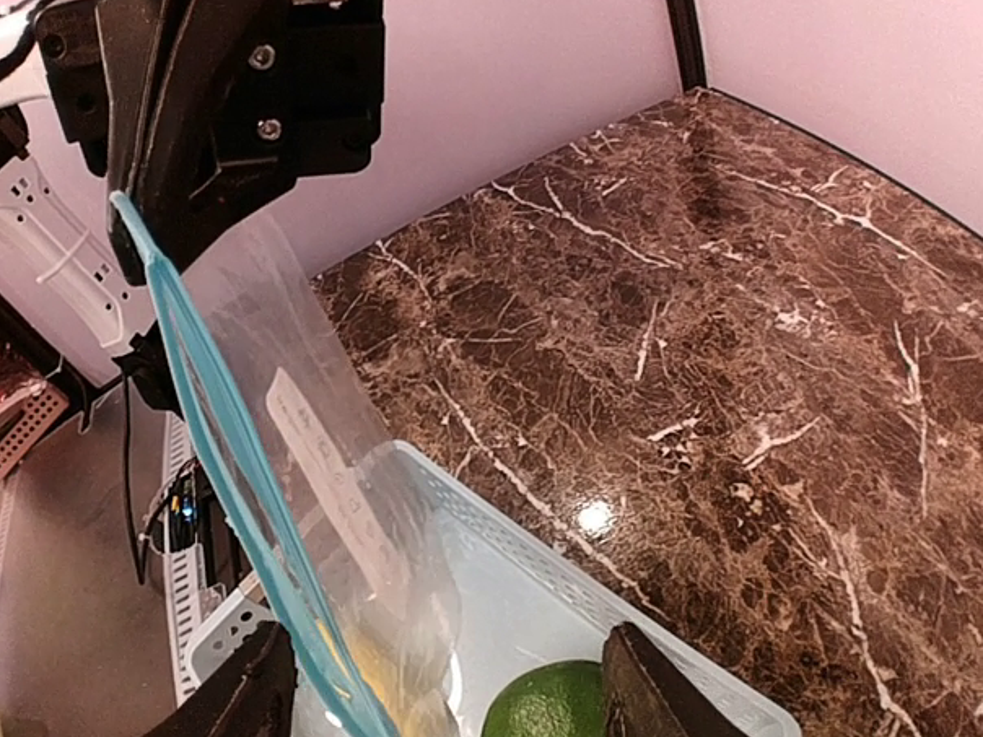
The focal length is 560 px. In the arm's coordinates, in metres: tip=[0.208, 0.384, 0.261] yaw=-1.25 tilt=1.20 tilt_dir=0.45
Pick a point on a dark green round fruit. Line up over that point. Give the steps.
Dark green round fruit: at (552, 715)
Going straight down, the gripper lands at: (580, 726)
Error right in the image: about -0.013 m
Error up in the image: about 0.008 m
Image right, in the arm's axes = (cos(yaw), sin(yaw)) = (cos(-1.25), sin(-1.25)) = (0.315, -0.949)
Image up, in the arm's axes = (-sin(yaw), cos(yaw)) = (0.949, 0.315)
Move = error right * image right + error up * image up = -0.013 * (0.315, -0.949) + 0.008 * (0.949, 0.315) = (0.003, 0.015) m
New position = tip + move = (0.208, 0.384) + (0.003, 0.015) = (0.211, 0.399) m
Length of the move = sqrt(0.003^2 + 0.015^2) = 0.015 m
Lined up before moving (within 0.02 m)? 0.015 < 0.02, so yes
